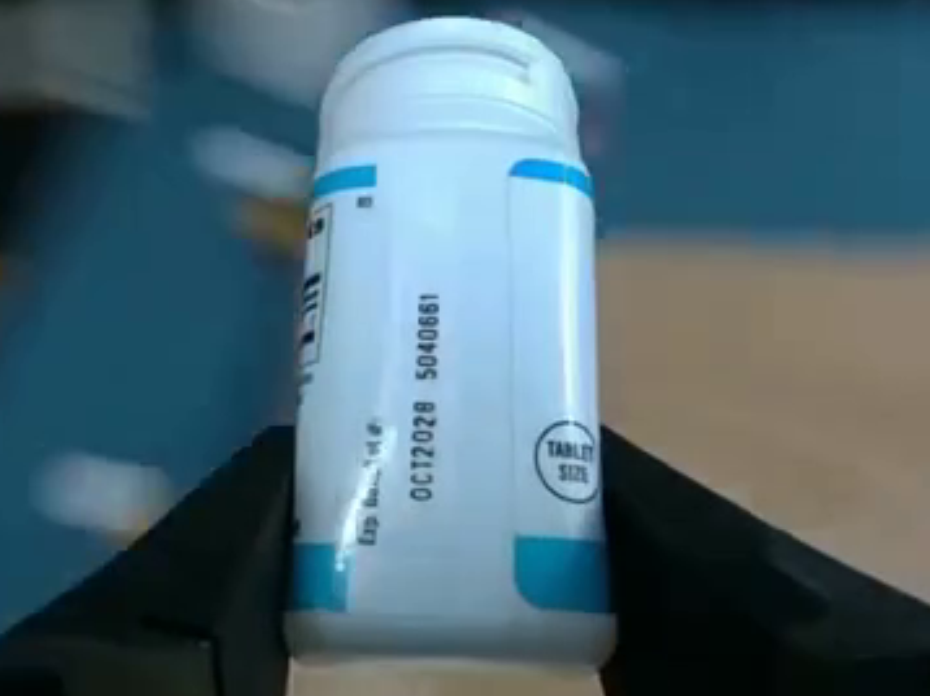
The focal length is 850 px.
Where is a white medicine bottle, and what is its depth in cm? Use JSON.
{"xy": [442, 333], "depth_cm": 9.3}
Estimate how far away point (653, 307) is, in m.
0.23
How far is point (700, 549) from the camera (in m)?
0.07
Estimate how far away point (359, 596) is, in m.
0.08
